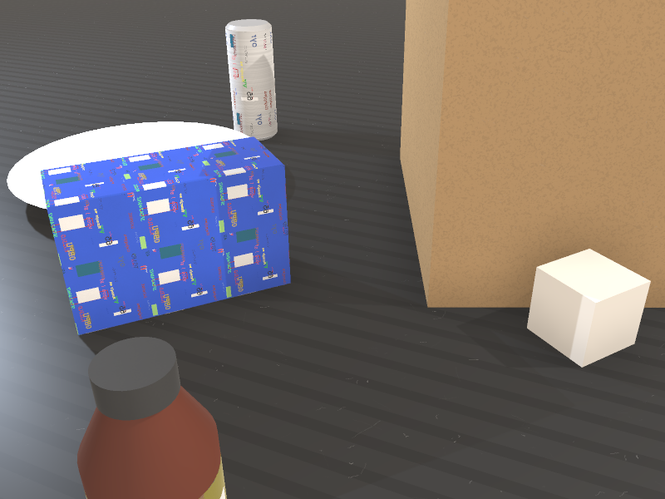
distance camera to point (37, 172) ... 68 cm
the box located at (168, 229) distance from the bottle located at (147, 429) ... 24 cm
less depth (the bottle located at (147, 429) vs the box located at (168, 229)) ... the bottle
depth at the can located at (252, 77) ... 76 cm
